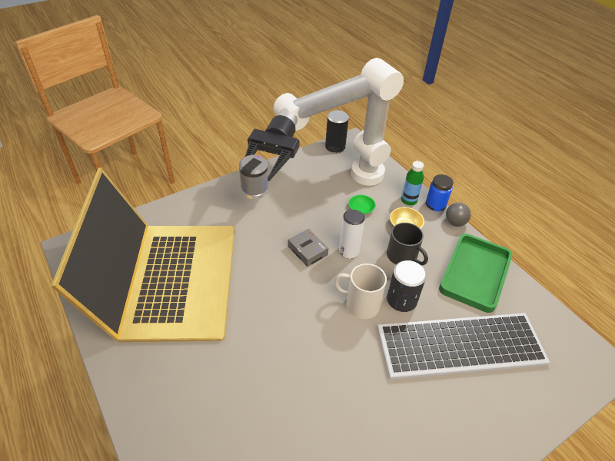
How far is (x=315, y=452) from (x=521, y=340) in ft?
1.718

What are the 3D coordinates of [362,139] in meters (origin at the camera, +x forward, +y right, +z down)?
(1.394, 0.157, -0.261)

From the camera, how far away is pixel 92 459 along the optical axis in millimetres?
1798

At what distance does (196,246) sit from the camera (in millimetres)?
1258

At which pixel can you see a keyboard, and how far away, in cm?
(460,346), 107.8 cm

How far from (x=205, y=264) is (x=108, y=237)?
0.772 feet

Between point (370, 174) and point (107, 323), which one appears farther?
point (370, 174)

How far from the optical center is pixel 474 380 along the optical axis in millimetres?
1041

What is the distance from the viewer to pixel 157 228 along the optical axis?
4.251ft

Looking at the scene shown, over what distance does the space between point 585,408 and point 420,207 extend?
2.099 ft

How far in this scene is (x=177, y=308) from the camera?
1.126 meters

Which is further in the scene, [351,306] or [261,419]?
[351,306]

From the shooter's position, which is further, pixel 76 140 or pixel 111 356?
pixel 76 140

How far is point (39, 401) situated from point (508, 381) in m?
1.782

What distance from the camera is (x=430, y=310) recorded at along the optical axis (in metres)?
1.162

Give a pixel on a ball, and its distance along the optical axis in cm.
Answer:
[458,214], 130.9 cm

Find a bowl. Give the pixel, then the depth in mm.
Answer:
[407,217], 1366 mm

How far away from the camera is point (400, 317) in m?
1.144

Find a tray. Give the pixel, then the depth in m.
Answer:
(476, 273), 1.240 m

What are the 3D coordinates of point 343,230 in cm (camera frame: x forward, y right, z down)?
(120.2, 8.8, 0.1)

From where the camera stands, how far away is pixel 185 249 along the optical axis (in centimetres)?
124.8
